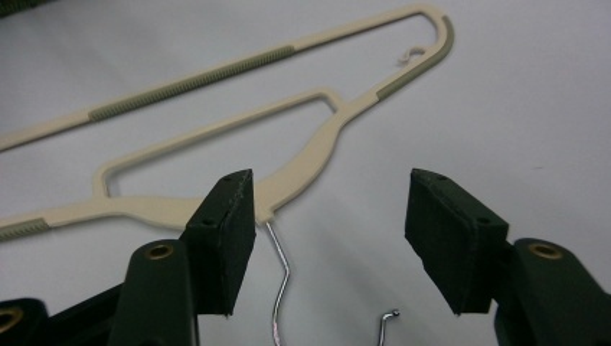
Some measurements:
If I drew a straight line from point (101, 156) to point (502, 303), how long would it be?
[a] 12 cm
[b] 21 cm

b

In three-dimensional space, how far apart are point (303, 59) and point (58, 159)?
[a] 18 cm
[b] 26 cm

a

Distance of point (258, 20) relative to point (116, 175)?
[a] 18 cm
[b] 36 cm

a

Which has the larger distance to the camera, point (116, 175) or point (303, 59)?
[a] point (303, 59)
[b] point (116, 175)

a

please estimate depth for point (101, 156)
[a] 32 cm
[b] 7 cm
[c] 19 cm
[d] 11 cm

c

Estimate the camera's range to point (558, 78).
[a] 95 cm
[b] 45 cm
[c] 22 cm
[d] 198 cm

c

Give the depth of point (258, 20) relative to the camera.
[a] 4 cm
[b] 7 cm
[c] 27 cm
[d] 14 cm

c

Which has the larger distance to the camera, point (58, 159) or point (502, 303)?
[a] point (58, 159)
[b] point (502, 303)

a

